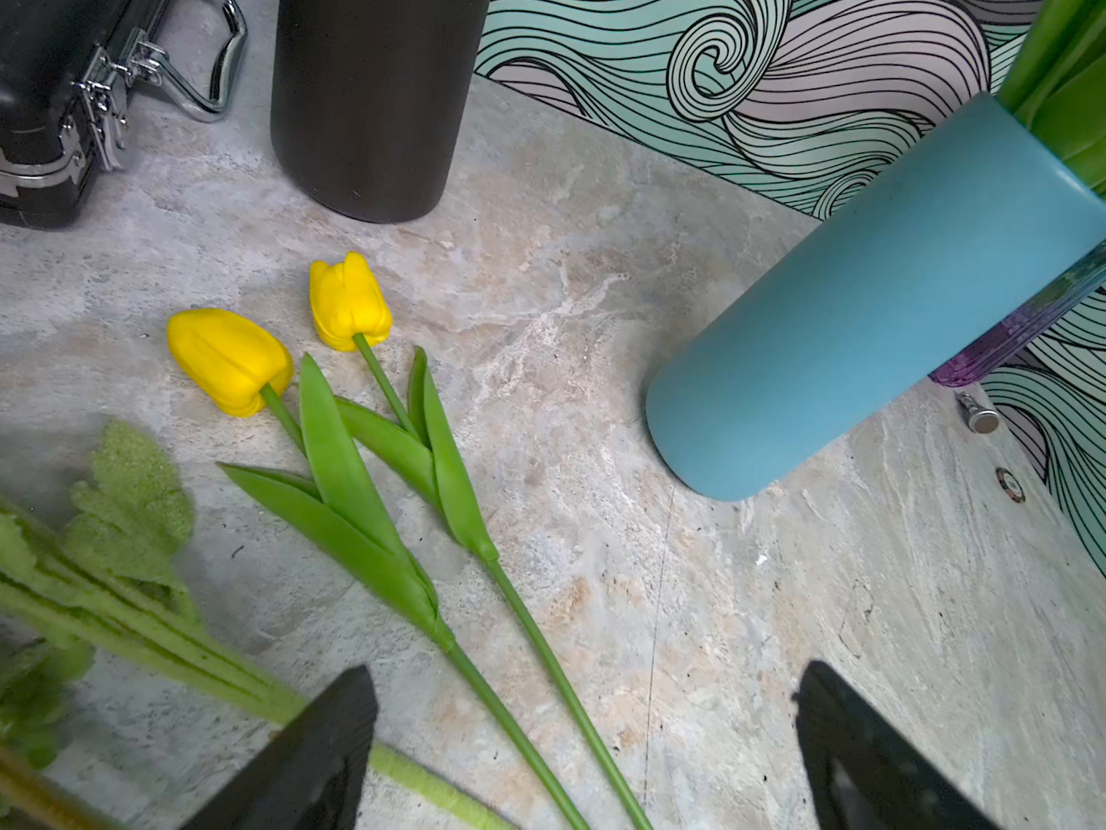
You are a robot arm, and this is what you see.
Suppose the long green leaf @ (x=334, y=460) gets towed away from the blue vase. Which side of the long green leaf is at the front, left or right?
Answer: Left.
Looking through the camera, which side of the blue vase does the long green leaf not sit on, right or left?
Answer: Right.
